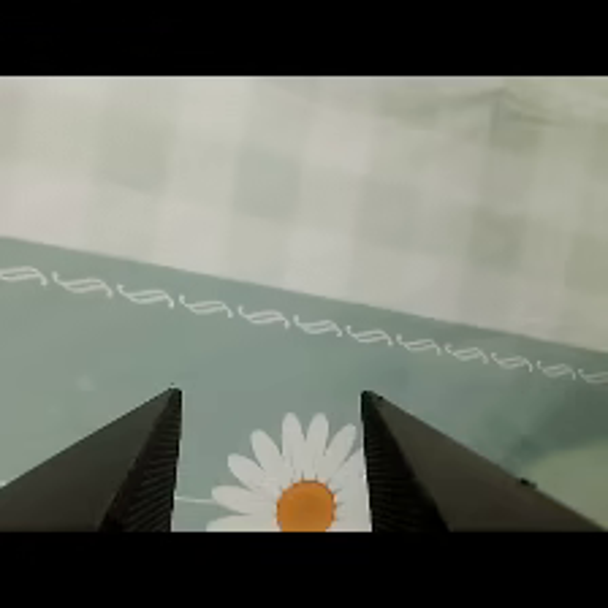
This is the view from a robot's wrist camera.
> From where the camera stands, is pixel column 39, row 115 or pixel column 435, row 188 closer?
pixel column 39, row 115
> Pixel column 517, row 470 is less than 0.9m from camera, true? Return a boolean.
true
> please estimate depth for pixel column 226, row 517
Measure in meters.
~0.379m
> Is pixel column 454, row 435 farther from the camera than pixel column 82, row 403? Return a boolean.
true
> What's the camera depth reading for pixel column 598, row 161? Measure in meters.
~0.440m
